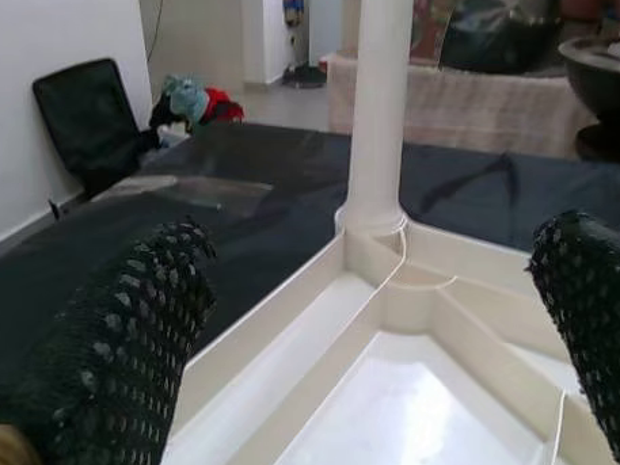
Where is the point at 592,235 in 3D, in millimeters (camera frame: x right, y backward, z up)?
(44, -85, 0)

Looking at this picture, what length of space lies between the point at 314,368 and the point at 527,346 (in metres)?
0.128

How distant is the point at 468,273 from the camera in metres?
0.354

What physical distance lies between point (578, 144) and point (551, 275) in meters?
0.797

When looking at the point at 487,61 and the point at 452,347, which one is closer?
the point at 452,347

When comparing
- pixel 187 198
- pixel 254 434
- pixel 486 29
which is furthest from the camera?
pixel 486 29

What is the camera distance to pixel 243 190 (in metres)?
0.526

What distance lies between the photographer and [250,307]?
1.171 feet

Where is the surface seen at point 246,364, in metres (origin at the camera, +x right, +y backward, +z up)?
(-0.033, -0.291, -0.069)

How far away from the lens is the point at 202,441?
0.245 metres

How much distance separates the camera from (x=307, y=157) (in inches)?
24.12

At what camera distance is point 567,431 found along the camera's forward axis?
0.819 feet

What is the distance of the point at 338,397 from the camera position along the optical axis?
11.00 inches

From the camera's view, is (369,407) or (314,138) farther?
(314,138)

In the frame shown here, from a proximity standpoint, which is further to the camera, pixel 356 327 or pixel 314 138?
pixel 314 138

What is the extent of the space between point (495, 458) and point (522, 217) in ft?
0.924

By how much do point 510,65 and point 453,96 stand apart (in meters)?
0.123

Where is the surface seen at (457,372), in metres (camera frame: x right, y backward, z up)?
(0.081, -0.299, -0.076)

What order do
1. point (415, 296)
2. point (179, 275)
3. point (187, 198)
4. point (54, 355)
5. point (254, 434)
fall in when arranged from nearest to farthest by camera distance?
point (54, 355)
point (179, 275)
point (254, 434)
point (415, 296)
point (187, 198)

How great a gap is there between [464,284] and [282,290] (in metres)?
0.112

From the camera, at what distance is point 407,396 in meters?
0.283

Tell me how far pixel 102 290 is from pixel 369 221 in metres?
0.312

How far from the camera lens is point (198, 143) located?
0.652 m
